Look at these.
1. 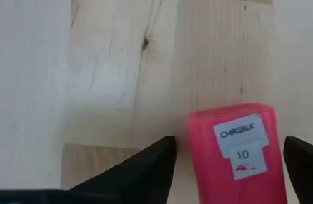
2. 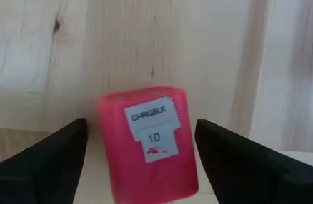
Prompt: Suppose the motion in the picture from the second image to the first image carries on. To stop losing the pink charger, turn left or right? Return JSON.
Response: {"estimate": "right"}

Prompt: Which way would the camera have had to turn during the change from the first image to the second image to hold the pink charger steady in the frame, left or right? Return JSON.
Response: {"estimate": "left"}

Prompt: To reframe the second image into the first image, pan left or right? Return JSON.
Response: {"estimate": "left"}

